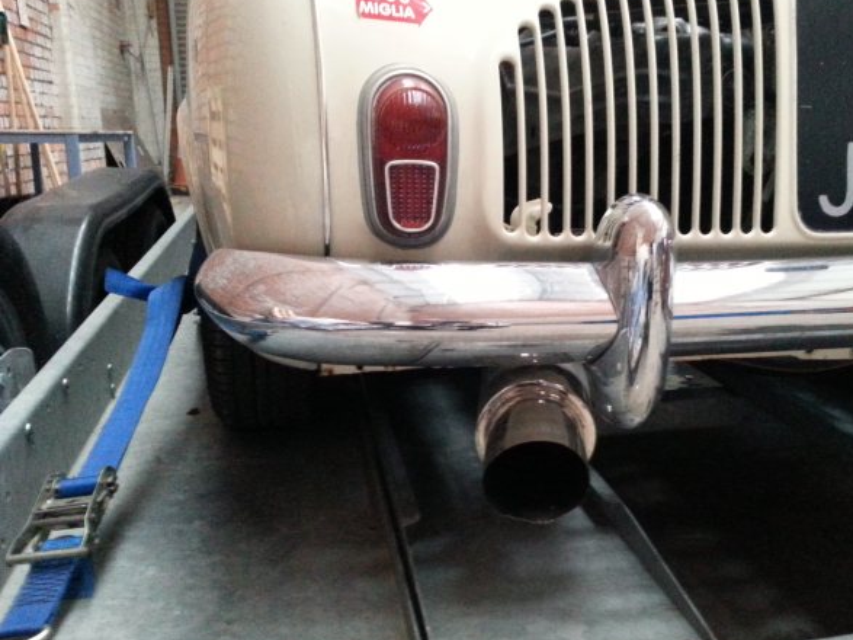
Question: Tell me the distance between the camera and the car tire located at (x=253, y=384).
A. 22.4 cm
B. 77.4 cm
C. 144.0 cm
D. 41.6 cm
Answer: C

Question: Straight-line distance, the grille located at (x=643, y=108) to the spot at (x=554, y=45)?
A. 9.4 cm
B. 20.3 cm
Answer: A

Question: Depth to the red tail light lens, please.
A. 113.0 cm
B. 191.2 cm
Answer: A

Question: the blue strap located at (x=137, y=374) vs the chrome exhaust pipe, which is further away
A. the chrome exhaust pipe
B. the blue strap
Answer: B

Question: Camera-to-grille range?
A. 511.9 cm
B. 119.2 cm
C. 247.0 cm
D. 1060.8 cm
Answer: B

Question: Compare the depth of the spot at (x=738, y=105) and the spot at (x=826, y=566). Which is farther?
A. the spot at (x=738, y=105)
B. the spot at (x=826, y=566)
Answer: B

Question: Next, the distance between the car tire located at (x=253, y=384) and the blue strap located at (x=137, y=374).
A. 8.2 cm
B. 16.1 cm
Answer: B

Question: whats closer to the camera the spot at (x=760, y=514) or the spot at (x=554, y=45)
A. the spot at (x=760, y=514)
B. the spot at (x=554, y=45)
Answer: B

